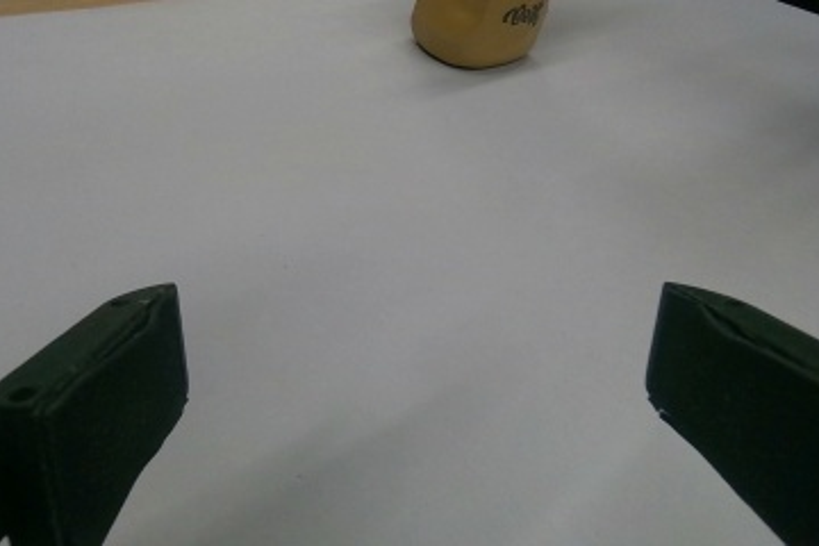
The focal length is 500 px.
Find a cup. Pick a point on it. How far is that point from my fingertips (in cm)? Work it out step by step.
Where the fingertips would meet: at (406, 305), depth ≈ 11.4 cm
Cup: at (474, 28), depth ≈ 28.8 cm
Forward = object depth - fingertip depth = 28.8 - 11.4 = 17.4 cm
Right of the fingertips ≈ 5.5 cm
Down from the fingertips ≈ -15.1 cm
Total distance = √(forward² + right² + down²) = √(17.4² + 5.5² + (-15.1)²) = 23.7 cm
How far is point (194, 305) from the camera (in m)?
0.163
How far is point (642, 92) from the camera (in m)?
0.312
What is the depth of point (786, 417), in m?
0.065
